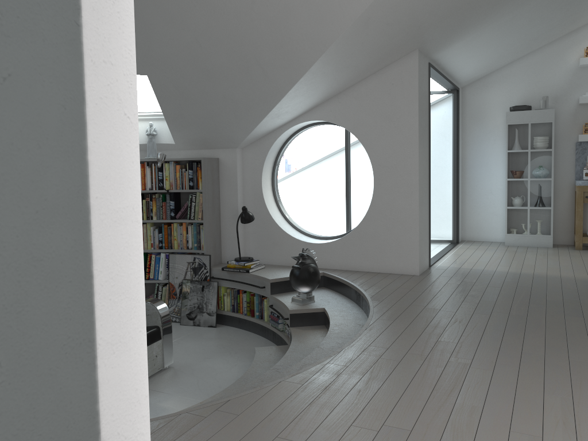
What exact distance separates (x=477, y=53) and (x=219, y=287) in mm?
4422

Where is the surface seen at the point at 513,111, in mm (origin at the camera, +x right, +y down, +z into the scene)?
(3223, -1373, 7469)

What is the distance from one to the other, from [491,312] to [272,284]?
2342 millimetres

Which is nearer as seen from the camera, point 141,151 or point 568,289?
point 568,289

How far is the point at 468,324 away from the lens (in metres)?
3.80

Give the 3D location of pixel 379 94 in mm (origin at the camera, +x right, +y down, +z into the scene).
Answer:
(955, -1233, 5664)

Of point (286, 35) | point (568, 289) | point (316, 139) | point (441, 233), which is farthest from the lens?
point (316, 139)

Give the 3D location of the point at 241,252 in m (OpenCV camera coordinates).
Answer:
(-0.67, 0.61, 6.53)

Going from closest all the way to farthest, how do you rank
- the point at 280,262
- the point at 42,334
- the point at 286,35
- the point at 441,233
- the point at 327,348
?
the point at 42,334, the point at 327,348, the point at 286,35, the point at 280,262, the point at 441,233

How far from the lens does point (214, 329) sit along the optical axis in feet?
19.9

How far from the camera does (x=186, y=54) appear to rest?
5.01m

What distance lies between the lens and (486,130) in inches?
316

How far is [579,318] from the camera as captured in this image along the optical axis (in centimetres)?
391

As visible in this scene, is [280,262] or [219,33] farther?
[280,262]

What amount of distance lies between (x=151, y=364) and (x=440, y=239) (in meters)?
26.3

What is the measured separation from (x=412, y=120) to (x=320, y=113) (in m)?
1.10

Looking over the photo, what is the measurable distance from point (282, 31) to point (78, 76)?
3581mm

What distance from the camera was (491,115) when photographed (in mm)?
7963

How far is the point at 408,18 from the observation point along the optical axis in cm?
455

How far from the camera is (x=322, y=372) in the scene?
9.65ft

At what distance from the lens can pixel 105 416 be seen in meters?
1.17

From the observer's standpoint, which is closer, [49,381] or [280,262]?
[49,381]

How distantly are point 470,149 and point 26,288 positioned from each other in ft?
26.1
